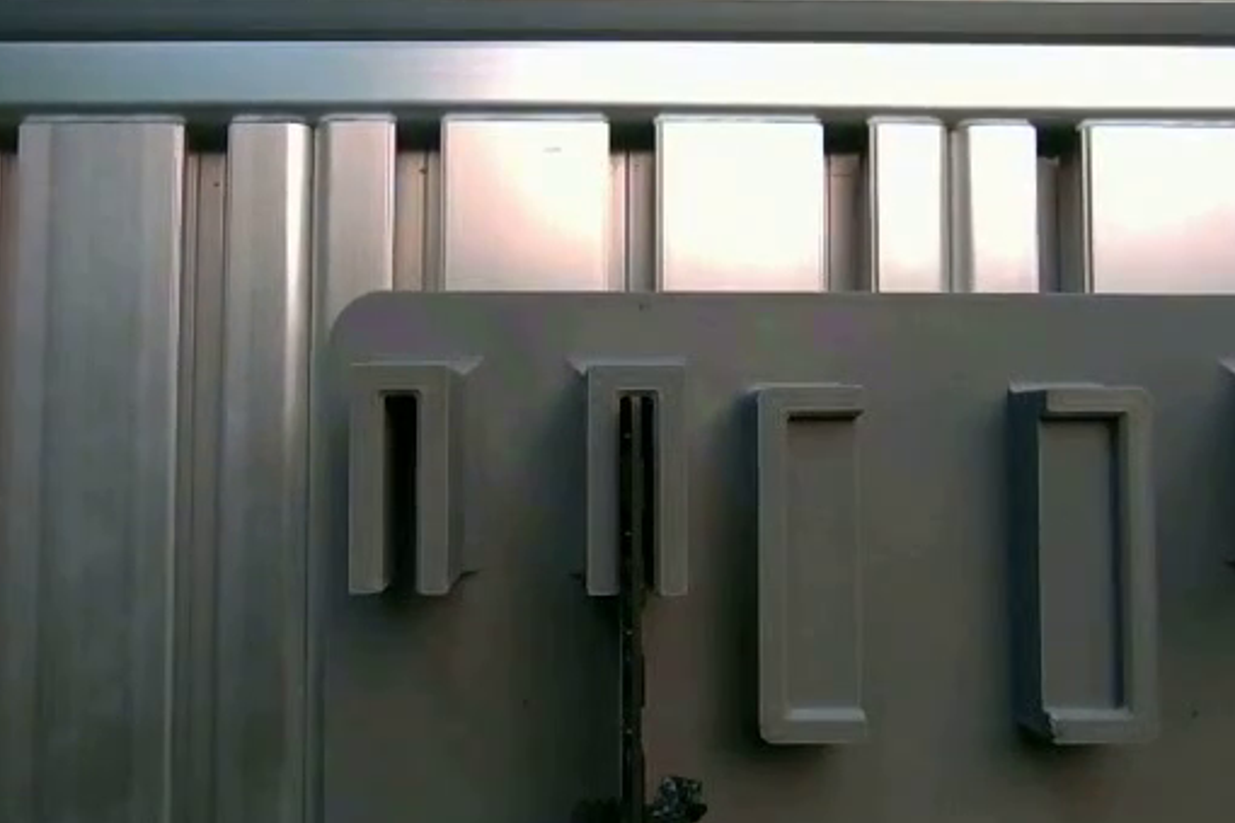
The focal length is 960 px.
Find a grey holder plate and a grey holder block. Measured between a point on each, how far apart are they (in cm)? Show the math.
Grey holder plate: pixel (981, 691), depth ≈ 16.7 cm
Grey holder block: pixel (1083, 497), depth ≈ 15.9 cm
Difference across the image ≈ 3.7 cm
Depth difference = 16.7 - 15.9 = 0.8 cm
Straight-line distance = sqrt(difference across the image^2 + depth difference^2) = sqrt(3.7^2 + 0.8^2) = 3.8 cm
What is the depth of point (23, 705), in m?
0.17
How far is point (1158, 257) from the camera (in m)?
0.17
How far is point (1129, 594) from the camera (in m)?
0.16
